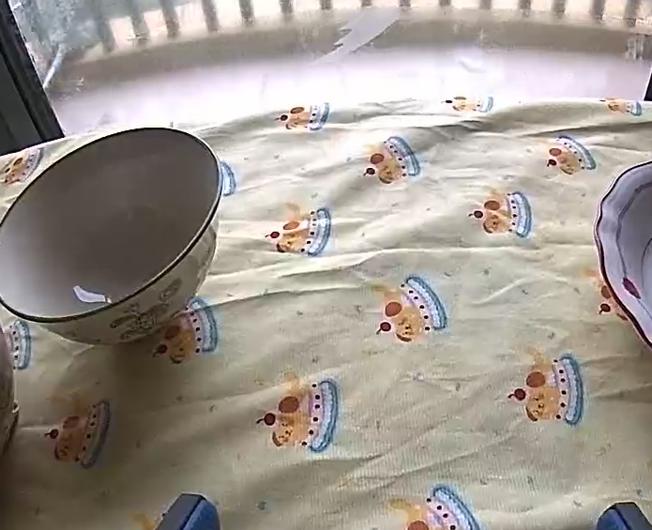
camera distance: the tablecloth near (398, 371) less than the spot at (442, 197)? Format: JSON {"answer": true}
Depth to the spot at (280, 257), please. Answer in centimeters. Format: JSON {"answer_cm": 32.5}
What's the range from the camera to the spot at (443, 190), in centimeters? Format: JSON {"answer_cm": 34.5}
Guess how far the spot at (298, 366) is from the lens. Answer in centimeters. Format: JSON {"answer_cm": 27.8}
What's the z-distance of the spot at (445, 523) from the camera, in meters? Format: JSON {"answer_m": 0.217}
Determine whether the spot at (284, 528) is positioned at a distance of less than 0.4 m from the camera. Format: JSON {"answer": true}
